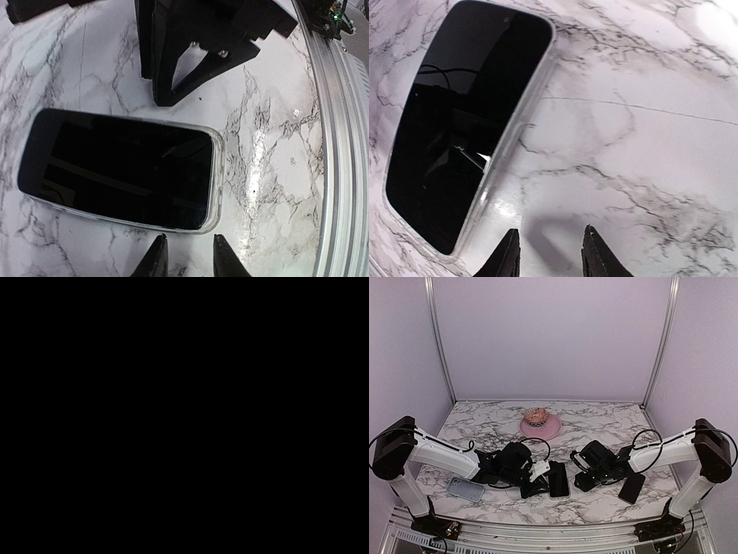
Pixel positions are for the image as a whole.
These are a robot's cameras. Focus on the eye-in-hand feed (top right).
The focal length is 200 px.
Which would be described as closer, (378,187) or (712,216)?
(712,216)

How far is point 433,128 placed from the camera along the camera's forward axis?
0.094 m

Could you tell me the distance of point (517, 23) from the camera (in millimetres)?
85

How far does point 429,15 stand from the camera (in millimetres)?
118

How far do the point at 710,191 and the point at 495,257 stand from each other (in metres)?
0.121

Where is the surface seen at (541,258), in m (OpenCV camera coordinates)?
(-0.004, 0.069, 0.100)

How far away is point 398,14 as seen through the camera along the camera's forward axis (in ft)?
0.409

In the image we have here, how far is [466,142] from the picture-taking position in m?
0.091

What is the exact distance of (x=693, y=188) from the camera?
0.090m

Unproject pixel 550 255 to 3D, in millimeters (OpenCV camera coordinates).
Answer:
(1, 67, 99)

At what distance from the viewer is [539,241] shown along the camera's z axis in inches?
3.95

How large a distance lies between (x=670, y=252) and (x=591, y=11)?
0.153 m

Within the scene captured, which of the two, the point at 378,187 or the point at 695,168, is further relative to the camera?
the point at 378,187

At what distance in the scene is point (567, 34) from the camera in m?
0.103

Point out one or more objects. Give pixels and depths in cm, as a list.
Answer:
- phone (467, 126): 9.1 cm

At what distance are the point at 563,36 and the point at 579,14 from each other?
0.019 metres

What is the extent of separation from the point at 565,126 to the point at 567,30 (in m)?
0.056
